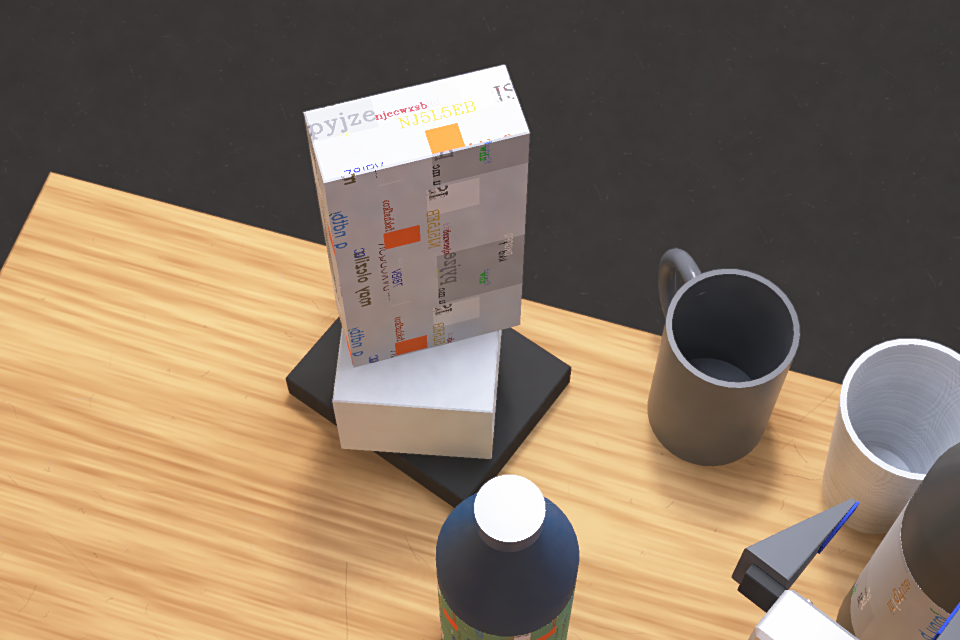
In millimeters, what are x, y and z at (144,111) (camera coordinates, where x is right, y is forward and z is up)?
(-443, 2142, 275)

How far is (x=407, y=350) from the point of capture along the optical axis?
83.3 centimetres

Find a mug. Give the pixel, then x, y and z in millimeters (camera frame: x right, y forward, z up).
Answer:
(724, 346), at (137, 910, -15)

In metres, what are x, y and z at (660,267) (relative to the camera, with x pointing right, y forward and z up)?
(0.099, 0.889, 0.029)

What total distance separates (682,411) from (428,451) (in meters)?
0.138

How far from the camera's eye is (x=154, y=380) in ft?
3.033

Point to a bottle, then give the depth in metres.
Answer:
(506,565), 0.699 metres

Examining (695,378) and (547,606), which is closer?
(547,606)

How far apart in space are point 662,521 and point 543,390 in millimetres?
97

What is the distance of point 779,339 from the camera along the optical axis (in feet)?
2.805

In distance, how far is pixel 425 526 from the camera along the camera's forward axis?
0.884 m

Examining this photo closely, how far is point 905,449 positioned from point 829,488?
0.173ft

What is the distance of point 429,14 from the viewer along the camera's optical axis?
7.265 ft

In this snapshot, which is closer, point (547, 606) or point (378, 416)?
point (547, 606)

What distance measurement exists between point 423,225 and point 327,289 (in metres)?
0.235

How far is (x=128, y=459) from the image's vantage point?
0.902m

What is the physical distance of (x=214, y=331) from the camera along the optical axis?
0.939m

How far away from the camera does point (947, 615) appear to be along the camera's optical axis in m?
0.711

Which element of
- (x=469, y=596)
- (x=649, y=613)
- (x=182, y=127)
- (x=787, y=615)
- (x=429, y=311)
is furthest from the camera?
(x=182, y=127)
